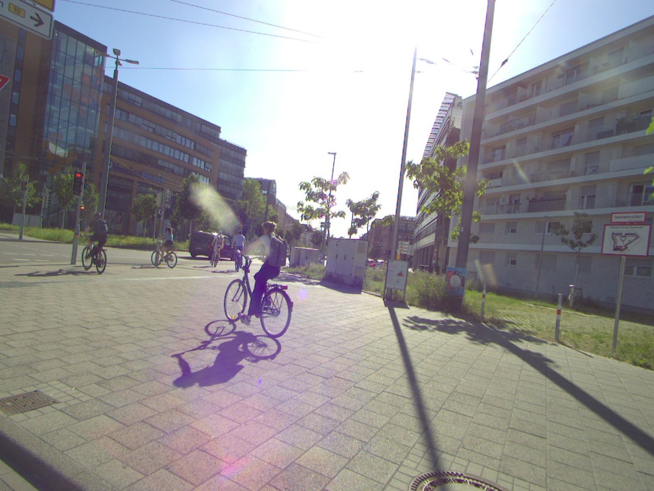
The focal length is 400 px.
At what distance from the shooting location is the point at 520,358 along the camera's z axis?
21.6ft

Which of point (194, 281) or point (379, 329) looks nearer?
point (379, 329)

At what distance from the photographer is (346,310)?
9595mm

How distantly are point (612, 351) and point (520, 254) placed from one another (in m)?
36.5

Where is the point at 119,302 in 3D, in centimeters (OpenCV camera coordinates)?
(-395, 105, 744)

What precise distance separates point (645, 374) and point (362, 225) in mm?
25074

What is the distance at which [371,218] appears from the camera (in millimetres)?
33129

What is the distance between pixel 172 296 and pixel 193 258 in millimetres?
19349

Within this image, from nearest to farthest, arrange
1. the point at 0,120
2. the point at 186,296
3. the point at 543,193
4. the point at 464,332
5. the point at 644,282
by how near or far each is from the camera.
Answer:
the point at 464,332 < the point at 186,296 < the point at 644,282 < the point at 543,193 < the point at 0,120

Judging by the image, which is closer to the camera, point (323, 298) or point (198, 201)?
point (323, 298)

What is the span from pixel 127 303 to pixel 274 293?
10.8 feet

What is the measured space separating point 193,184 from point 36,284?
28.3 metres

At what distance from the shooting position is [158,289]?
32.0 ft

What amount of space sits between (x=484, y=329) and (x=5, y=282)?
10650 millimetres

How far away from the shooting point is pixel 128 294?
847 cm

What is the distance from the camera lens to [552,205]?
3758cm

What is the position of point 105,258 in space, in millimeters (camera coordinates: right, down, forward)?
(-6721, 388, 11853)

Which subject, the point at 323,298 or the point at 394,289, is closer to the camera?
the point at 323,298

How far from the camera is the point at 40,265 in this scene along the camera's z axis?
41.3 feet

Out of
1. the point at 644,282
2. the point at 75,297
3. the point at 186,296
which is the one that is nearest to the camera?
the point at 75,297

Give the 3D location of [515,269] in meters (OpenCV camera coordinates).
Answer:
(18.93, 2.30, 41.82)

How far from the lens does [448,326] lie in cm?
895

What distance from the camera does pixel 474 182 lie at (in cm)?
1221
